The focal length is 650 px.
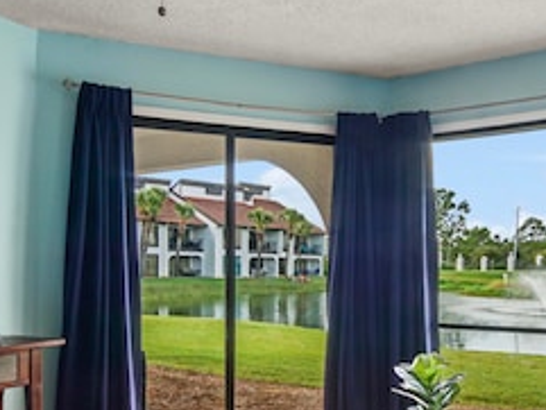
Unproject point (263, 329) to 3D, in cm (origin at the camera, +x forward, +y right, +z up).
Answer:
(439, -5, -86)

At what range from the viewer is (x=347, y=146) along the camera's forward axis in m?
4.23

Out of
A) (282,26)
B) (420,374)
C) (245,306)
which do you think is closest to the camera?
(420,374)

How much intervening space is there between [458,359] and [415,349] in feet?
1.82

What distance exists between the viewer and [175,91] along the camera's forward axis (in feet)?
13.1

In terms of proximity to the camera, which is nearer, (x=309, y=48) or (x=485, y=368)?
(x=309, y=48)

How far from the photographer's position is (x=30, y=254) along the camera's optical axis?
3649 mm

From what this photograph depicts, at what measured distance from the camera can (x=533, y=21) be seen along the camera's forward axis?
3364 millimetres

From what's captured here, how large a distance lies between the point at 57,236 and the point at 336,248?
5.46 feet

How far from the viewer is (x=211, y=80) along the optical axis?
160 inches

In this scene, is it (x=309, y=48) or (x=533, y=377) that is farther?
(x=533, y=377)

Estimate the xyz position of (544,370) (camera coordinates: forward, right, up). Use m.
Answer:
(4.51, 1.98, -1.20)

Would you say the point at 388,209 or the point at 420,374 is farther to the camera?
the point at 388,209

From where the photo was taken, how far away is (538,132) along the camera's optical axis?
396 cm

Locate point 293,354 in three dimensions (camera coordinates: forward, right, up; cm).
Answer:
(469, 16, -110)

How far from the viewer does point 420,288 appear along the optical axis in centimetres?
400

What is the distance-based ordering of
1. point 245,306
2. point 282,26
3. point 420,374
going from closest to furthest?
point 420,374 < point 282,26 < point 245,306

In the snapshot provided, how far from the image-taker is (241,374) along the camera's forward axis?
419cm

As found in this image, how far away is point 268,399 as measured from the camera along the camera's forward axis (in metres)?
4.47

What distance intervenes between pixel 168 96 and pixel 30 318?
4.86 feet

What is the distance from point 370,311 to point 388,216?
621 millimetres

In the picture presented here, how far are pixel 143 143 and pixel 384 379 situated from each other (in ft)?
6.88

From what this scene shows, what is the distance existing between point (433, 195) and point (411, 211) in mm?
181
